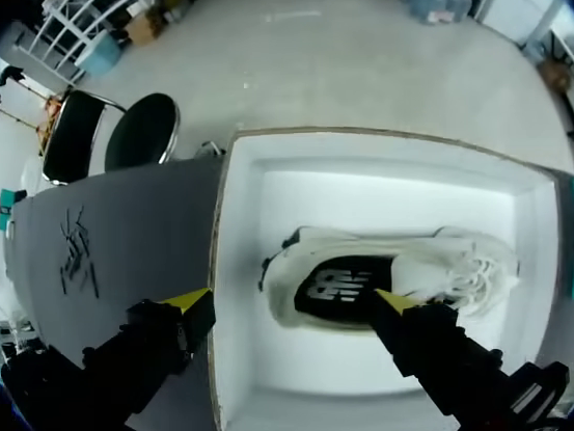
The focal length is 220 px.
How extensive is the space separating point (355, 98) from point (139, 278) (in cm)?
121.8

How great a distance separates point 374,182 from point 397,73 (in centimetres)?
128.2

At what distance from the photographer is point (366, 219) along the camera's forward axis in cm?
23.2

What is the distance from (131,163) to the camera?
0.557 metres

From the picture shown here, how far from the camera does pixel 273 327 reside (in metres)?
0.232

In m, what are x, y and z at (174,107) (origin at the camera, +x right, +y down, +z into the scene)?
(-0.353, -0.333, 0.559)

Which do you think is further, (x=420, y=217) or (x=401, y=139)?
(x=420, y=217)

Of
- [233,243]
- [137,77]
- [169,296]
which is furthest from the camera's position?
[137,77]

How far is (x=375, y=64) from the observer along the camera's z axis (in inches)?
41.07

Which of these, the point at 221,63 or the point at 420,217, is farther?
the point at 221,63

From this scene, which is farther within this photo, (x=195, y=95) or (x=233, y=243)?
(x=195, y=95)

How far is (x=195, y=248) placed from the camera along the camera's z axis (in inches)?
10.29

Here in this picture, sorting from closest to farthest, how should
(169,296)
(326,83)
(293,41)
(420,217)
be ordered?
(420,217), (169,296), (326,83), (293,41)

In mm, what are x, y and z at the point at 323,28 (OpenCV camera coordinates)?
(249, -1353, 1142)

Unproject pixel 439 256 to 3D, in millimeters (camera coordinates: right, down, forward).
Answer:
(114, 31, 134)

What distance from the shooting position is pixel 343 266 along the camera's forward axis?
0.192 meters

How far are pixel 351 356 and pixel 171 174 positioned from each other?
0.336 metres

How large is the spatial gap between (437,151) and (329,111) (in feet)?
3.395

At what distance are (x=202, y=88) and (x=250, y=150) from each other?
140.0 centimetres

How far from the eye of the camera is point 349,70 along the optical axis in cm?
106.1

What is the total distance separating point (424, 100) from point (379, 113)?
34.3 centimetres

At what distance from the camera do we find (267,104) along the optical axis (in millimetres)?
1108

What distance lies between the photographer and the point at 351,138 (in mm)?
152
